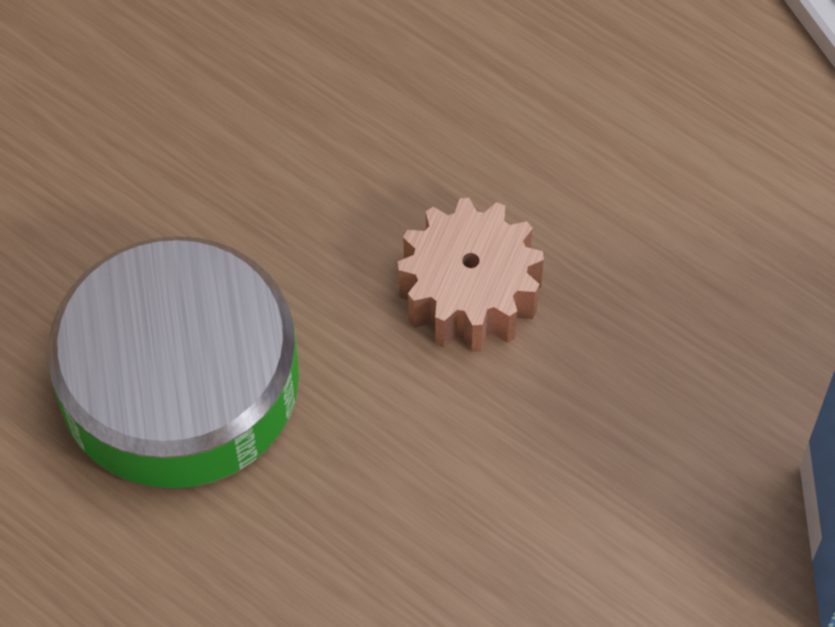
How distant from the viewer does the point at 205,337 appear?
75.4 centimetres

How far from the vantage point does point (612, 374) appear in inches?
30.95

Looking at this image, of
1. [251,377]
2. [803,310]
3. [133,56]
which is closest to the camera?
[251,377]

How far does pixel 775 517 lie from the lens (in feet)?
2.494

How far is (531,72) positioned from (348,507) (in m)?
0.192

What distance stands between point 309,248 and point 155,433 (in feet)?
0.355

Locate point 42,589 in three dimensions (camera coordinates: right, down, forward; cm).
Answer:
(-12.7, 9.3, 74.9)

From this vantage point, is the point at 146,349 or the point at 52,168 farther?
the point at 52,168

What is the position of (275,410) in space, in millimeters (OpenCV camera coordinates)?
(-48, 33, 752)

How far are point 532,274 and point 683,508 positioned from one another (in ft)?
0.327

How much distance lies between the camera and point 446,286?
78.0cm

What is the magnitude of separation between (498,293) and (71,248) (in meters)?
0.160

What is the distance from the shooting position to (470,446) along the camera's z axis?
0.773m

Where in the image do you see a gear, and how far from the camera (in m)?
(470,274), 0.782 m

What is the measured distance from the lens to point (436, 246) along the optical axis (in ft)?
2.582

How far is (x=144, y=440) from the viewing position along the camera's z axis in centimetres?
73.7

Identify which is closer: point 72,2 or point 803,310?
point 803,310

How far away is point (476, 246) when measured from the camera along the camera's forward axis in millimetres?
787
